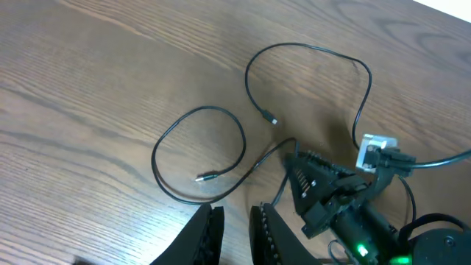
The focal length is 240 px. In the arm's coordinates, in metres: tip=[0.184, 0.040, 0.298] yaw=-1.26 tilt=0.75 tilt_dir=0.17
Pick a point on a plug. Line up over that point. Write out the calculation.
Plug: at (207, 177)
Where the gripper would land: (212, 205)
Gap right in the picture ~ -0.009 m
Gap up in the picture ~ 0.046 m
Picture right, in the arm's axes = (cos(yaw), sin(yaw)) = (cos(-1.26), sin(-1.26)) = (0.306, -0.952)
Picture up, in the arm's axes = (-sin(yaw), cos(yaw)) = (0.952, 0.306)
Move = gap right * picture right + gap up * picture up = -0.009 * (0.306, -0.952) + 0.046 * (0.952, 0.306) = (0.041, 0.023) m
Target = tip + move = (0.184, 0.040) + (0.041, 0.023) = (0.225, 0.063) m
Length of the move = sqrt(0.041**2 + 0.023**2) = 0.047 m
Lined up to begin with (within 0.02 m)? 0.047 >= 0.02, so no
